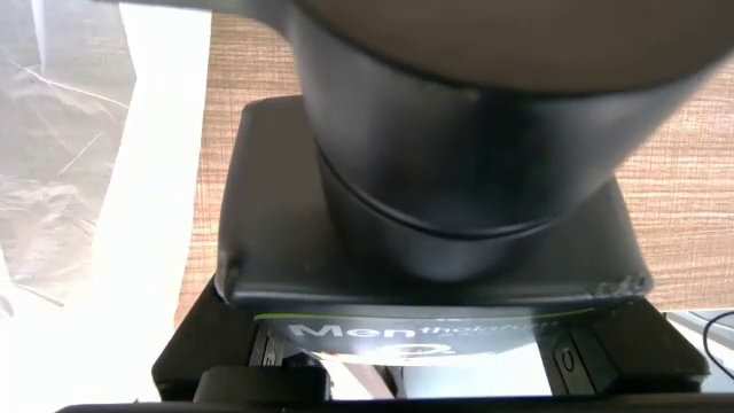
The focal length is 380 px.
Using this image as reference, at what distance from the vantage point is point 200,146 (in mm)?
195

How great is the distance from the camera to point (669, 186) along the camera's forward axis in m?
0.243

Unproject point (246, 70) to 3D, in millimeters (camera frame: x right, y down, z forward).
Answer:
(-63, -71, 196)

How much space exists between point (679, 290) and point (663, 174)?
0.272 feet

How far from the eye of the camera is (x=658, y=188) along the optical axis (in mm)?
242

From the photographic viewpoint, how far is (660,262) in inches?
9.80

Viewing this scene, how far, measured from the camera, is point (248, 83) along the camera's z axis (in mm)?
197

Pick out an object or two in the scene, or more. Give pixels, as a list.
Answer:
- dark container (424,270)

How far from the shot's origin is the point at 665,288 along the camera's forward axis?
252mm

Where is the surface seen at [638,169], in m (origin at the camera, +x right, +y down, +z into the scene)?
(0.175, -0.023, 0.238)

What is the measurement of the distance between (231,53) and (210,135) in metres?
0.044

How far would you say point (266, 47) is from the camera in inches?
7.72

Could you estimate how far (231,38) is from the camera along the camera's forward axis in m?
0.192

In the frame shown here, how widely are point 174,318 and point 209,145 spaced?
10.0 cm
